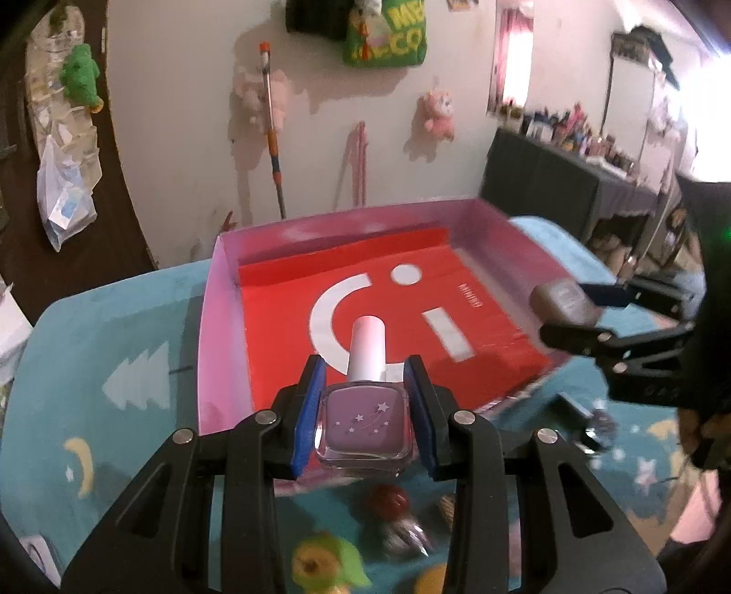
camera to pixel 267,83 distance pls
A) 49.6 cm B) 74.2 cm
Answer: B
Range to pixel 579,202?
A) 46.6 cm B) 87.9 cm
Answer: B
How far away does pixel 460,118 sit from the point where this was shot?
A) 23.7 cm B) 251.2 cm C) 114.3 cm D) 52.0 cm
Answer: C
